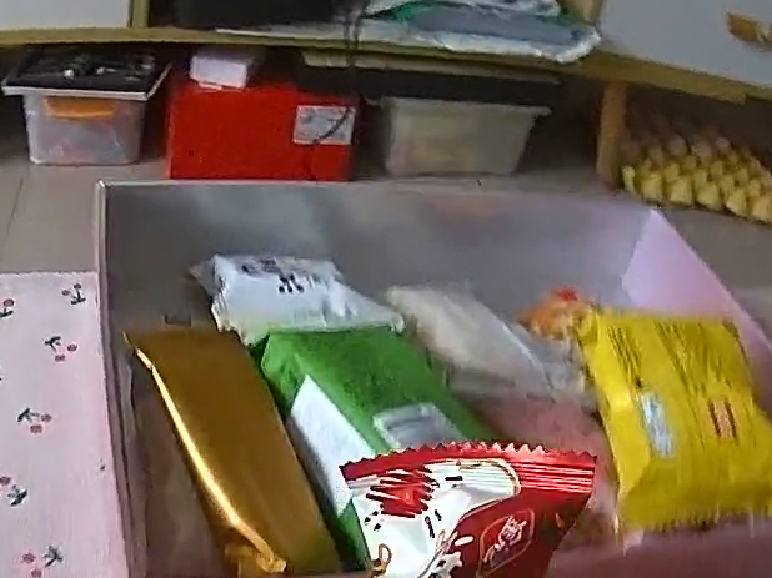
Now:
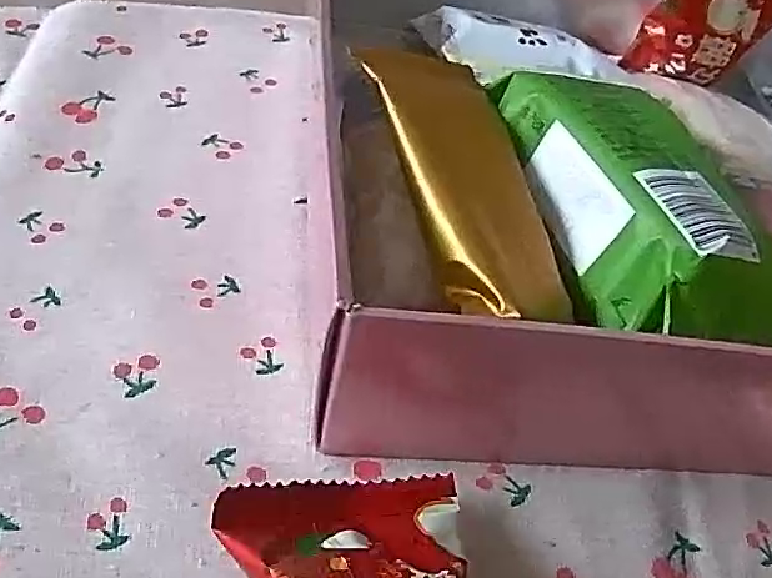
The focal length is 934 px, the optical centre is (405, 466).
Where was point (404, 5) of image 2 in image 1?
[182, 254]
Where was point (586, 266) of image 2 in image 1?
[343, 505]
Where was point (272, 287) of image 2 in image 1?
[88, 553]
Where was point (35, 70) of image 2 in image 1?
out of view
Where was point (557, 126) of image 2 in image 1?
[309, 382]
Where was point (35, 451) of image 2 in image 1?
out of view
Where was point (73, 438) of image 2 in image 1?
out of view
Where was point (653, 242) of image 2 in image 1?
hidden
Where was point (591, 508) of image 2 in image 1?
out of view
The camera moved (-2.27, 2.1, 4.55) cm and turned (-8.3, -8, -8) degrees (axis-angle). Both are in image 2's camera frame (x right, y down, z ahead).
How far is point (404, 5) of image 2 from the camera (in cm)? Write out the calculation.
Match in image 1: (182, 254)
Lens distortion: too large to triangulate
Estimated depth ≈ 30.3 cm
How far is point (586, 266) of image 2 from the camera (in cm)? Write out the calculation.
Match in image 1: (343, 505)
Lens distortion: small
With the camera's turn undone = (343, 505) rotated by (8.3, 8, 8) degrees = (478, 370)
Shift in x = 478 − 586 = -108 px
Pixels from centre = 478 − 405 = 73 px
Depth = (focal length × move right − pixels from centre × move ahead) / shift = (934 × (-2.27) − 73 × 4.55) / (-108) = (-2120.18 − 332.15) / (-108) = -2452.33 / (-108) = 22.7 cm
